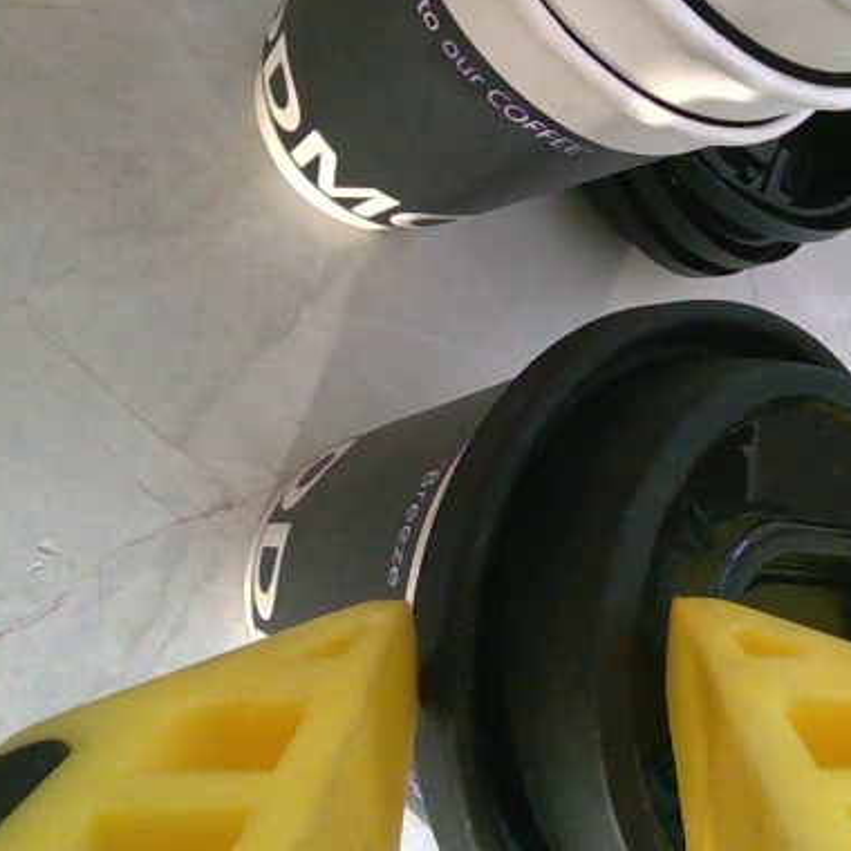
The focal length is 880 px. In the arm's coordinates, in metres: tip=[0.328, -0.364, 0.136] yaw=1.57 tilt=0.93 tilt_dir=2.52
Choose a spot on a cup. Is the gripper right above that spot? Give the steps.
Cup: pixel (728, 538)
Going straight down, the gripper lands at: (541, 649)
Offset right in the picture ≈ 0.020 m
Offset up in the picture ≈ 0.011 m
Picture right, in the arm's axes = (cos(yaw), sin(yaw)) = (cos(1.57), sin(1.57)) = (0.001, 1.000)
Picture up, in the arm's axes = (-sin(yaw), cos(yaw)) = (-1.000, 0.001)
Move = offset right × picture right + offset up × picture up = 0.020 × (0.001, 1.000) + 0.011 × (-1.000, 0.001) = (-0.011, 0.020) m
Goal = tip + move = (0.328, -0.364) + (-0.011, 0.020) = (0.317, -0.344) m
Distance to move = √((-0.011)² + 0.020²) = 0.023 m
Lined up (within 0.02 m)? 0.023 ≥ 0.02, so no
